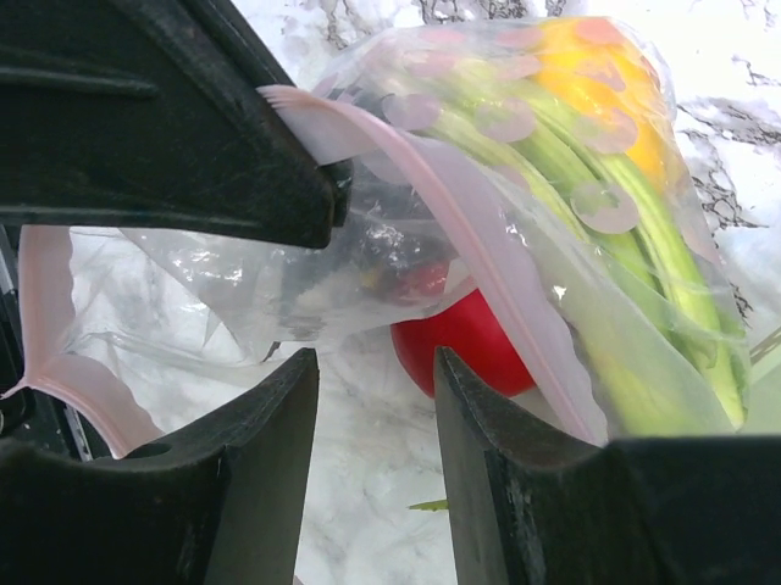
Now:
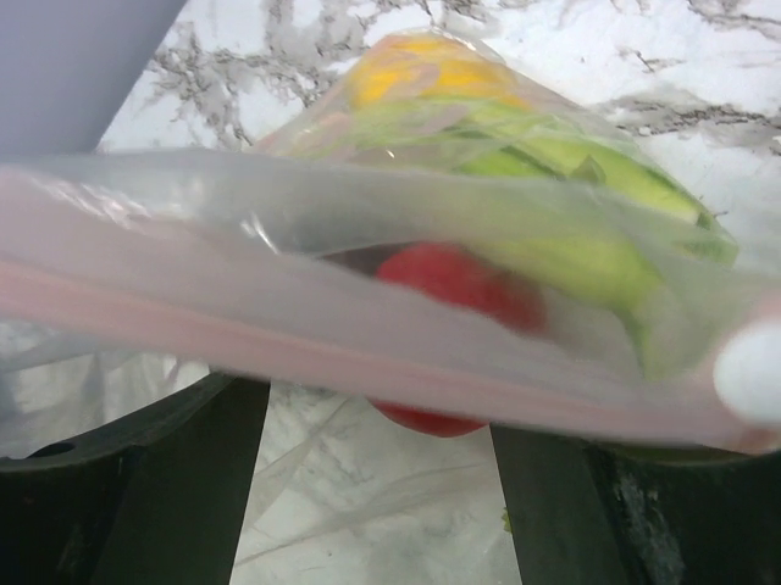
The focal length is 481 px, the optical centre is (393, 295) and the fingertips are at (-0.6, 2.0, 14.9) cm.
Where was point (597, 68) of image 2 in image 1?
[708, 64]
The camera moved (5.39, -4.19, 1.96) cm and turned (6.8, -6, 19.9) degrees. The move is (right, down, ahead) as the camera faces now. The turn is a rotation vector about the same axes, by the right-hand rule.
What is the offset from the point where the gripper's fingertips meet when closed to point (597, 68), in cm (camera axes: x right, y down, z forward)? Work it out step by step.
Match in image 1: (708, 64)
Lens distortion: small
Corrected for the turn = (708, 64) rotated by (-6.8, 6, -19.9) degrees = (670, 17)
Disparity in x = 670 - 597 = 73 px
Pixels from centre = 670 - 393 = 277 px
Depth = (focal length * move right - pixels from centre * move ahead) / disparity = (481 * 5.39 - 277 * 1.96) / 73 = (2592.59 - 542.92) / 73 = 2049.67 / 73 = 28.1 cm
Right of the camera: about 12.1 cm
Down from the camera: about -13.4 cm
From the fingertips = (right, down, depth) - fingertips = (12.1, -13.4, 28.1) - (-0.6, 2.0, 14.9) = (12.7, -15.4, 13.2) cm
Would closing now pinch that exact spot? no
